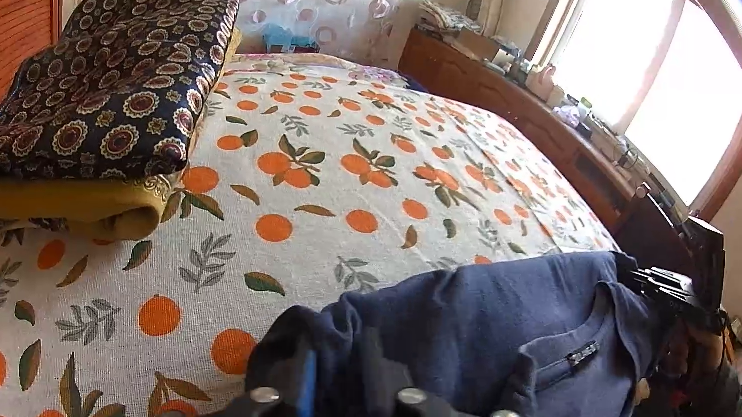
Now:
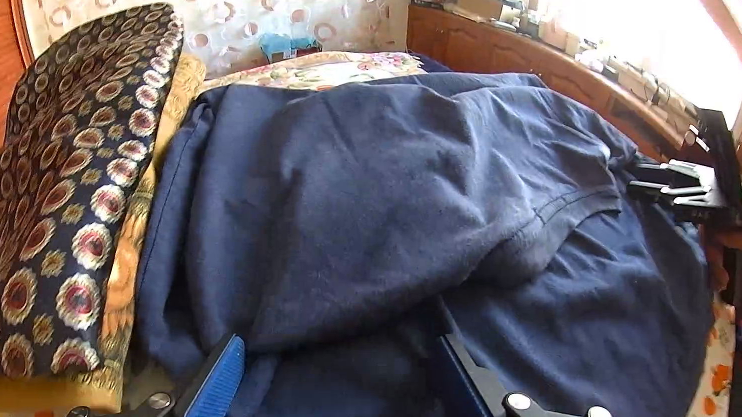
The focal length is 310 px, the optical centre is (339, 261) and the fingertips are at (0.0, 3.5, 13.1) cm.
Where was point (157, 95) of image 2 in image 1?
[226, 41]
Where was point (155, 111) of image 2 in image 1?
[224, 51]
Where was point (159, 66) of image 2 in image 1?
[228, 23]
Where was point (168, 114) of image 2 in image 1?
[225, 60]
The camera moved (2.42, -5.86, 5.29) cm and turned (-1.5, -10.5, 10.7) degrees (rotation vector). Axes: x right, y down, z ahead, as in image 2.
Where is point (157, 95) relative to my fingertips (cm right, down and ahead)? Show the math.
Same point in image 1: (226, 41)
Lens distortion: noticeable, but triangulation still works here
Without the rotation = (226, 41) rotated by (1.5, 10.5, -10.7) degrees = (248, 61)
Disparity in x = 248 − 157 = 91 px
Pixels from centre = 248 − 339 = -91 px
Depth = (focal length × move right − pixels from centre × move ahead) / disparity = (310 × 2.42 − (-91) × 5.29) / 91 = (750.2 − (-481.39)) / 91 = 1231.59 / 91 = 13.5 cm
Right of the camera ≈ -10.4 cm
Down from the camera ≈ -9.5 cm
Offset = (right, down, depth) − fingertips = (-10.4, -9.5, 13.5) − (0.0, 3.5, 13.1) = (-10.4, -13.0, 0.4) cm
Would closing now pinch that exact spot? no
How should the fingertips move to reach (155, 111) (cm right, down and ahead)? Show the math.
Same point in image 1: (224, 51)
Lens distortion: noticeable, but triangulation still works here
Without the rotation = (224, 51) rotated by (1.5, 10.5, -10.7) degrees = (248, 71)
Disparity in x = 248 − 155 = 93 px
Pixels from centre = 248 − 339 = -91 px
Depth = (focal length × move right − pixels from centre × move ahead) / disparity = (310 × 2.42 − (-91) × 5.29) / 93 = (750.2 − (-481.39)) / 93 = 1231.59 / 93 = 13.2 cm
Right of the camera ≈ -10.0 cm
Down from the camera ≈ -8.2 cm
Offset = (right, down, depth) − fingertips = (-10.0, -8.2, 13.2) − (0.0, 3.5, 13.1) = (-10.0, -11.7, 0.1) cm
Would closing now pinch that exact spot? no
